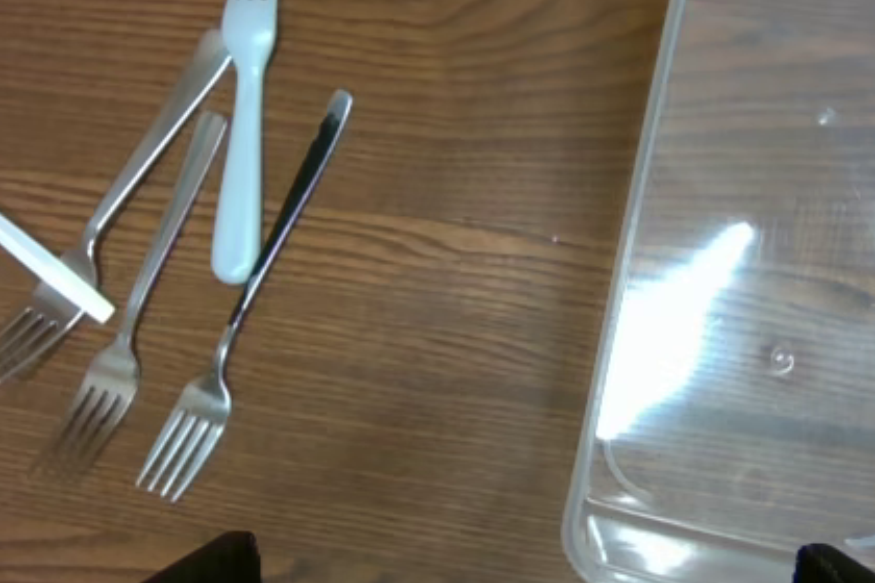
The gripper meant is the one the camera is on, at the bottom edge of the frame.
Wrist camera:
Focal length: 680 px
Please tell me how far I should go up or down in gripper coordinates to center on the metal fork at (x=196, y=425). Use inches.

4.1 inches down

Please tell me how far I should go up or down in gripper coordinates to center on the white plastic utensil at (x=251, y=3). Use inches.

2.7 inches up

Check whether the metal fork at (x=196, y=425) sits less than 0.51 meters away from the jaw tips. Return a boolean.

True

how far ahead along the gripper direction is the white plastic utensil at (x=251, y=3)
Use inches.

About 11.3 inches

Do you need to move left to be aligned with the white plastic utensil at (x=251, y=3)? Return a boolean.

True

